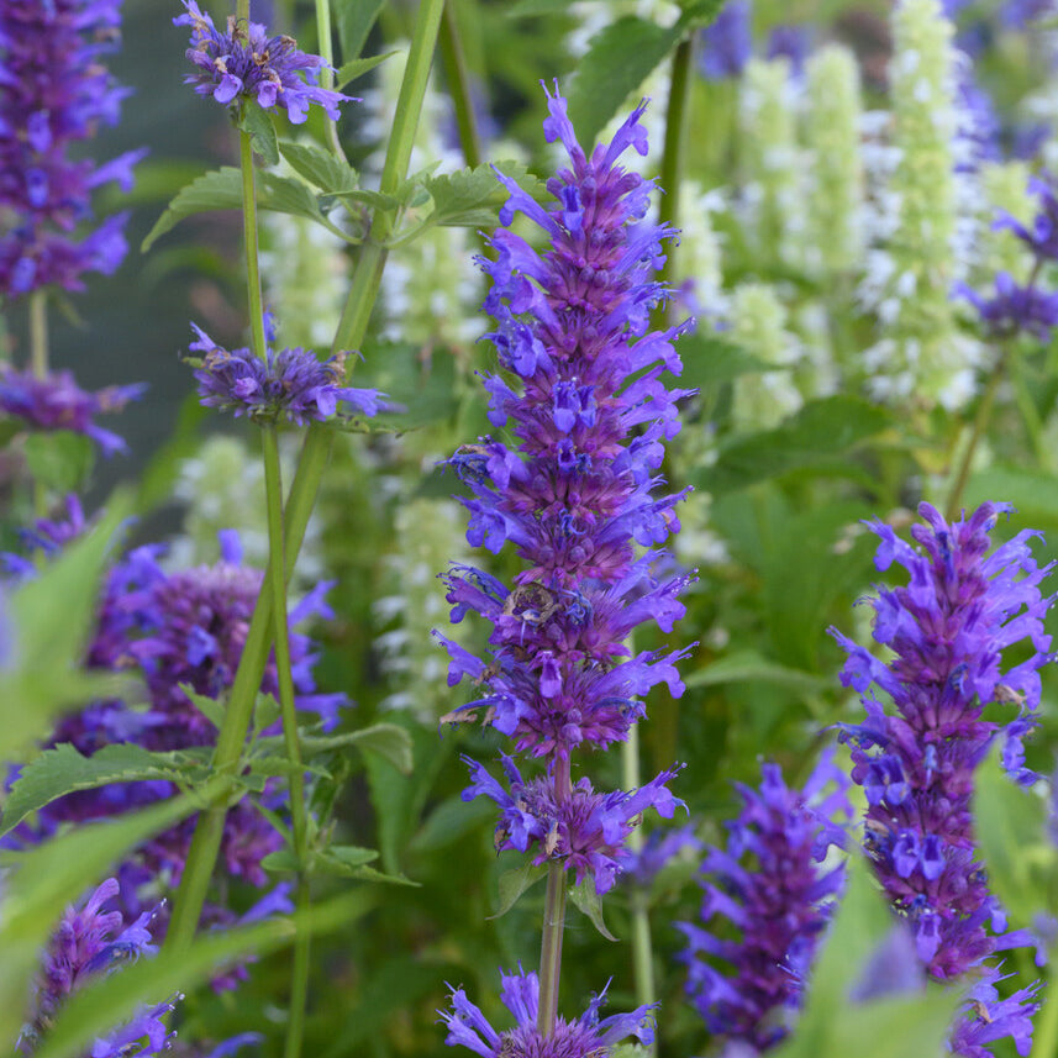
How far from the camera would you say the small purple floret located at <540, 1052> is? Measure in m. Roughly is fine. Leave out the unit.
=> 0.40
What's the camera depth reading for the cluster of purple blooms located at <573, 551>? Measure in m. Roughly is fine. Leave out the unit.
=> 0.40
